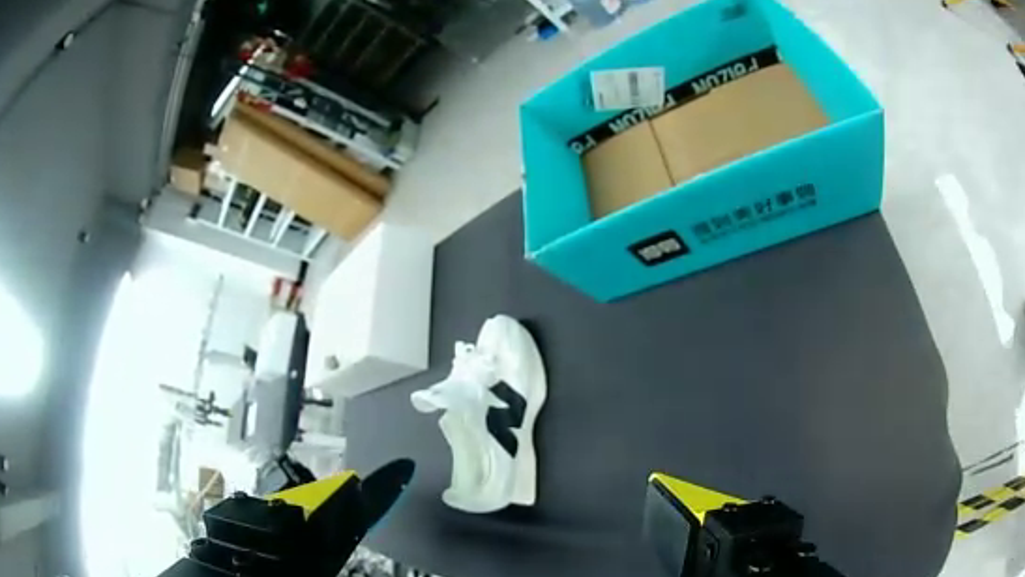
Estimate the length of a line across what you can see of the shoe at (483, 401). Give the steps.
Physical size ~ 24.1 cm
Edge pixels: (465, 343), (515, 502)
Size in the image = sqrt((515 - 465)**2 + (502 - 343)**2) = 167 px
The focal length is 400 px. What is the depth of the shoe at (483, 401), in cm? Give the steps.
Distance from the camera = focal length * physical size / size in the image = 400 * 24.1 / 167 = 57.7 cm
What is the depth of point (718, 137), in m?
0.44
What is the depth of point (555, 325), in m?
0.58
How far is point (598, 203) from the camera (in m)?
0.56
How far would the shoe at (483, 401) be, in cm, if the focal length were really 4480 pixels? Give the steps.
Distance from the camera = focal length * physical size / size in the image = 4480 * 24.1 / 167 = 646.5 cm
